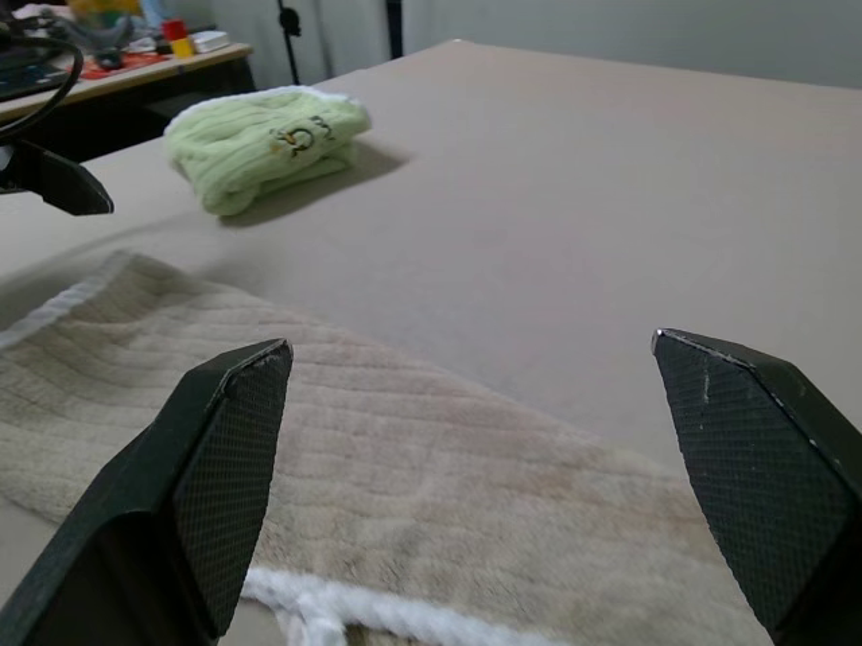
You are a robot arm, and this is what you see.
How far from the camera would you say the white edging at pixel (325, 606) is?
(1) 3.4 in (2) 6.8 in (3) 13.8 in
(2)
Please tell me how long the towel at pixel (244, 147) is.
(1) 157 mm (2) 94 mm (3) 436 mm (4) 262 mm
(1)
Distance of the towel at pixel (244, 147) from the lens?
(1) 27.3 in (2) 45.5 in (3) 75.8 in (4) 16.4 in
(4)
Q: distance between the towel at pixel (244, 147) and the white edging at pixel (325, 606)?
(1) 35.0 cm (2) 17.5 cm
(1)
